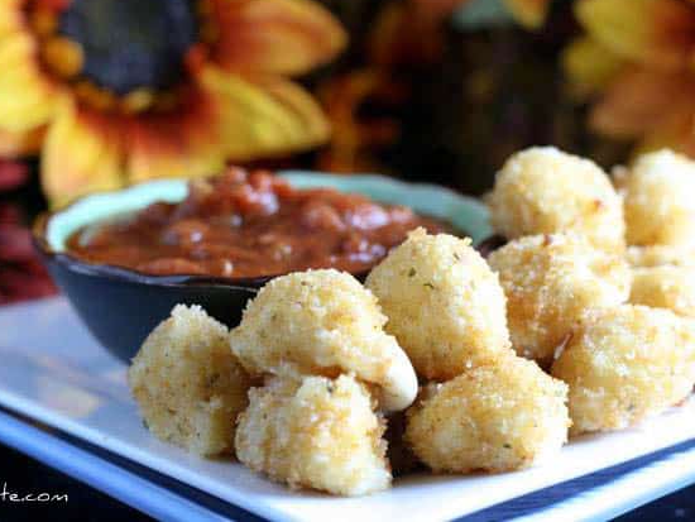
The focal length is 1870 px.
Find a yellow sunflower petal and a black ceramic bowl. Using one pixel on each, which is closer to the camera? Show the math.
Yellow sunflower petal: at (278, 34), depth ~ 58.2 cm
Black ceramic bowl: at (220, 297), depth ~ 42.6 cm
Depths: 42.6 < 58.2
Closer: black ceramic bowl
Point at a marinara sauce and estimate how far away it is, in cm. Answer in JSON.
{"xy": [250, 229], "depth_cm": 46.4}
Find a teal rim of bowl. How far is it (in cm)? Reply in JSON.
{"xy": [300, 178], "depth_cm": 52.6}
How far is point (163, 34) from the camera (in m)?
0.57
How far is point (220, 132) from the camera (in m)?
0.58
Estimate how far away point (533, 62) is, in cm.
60.3
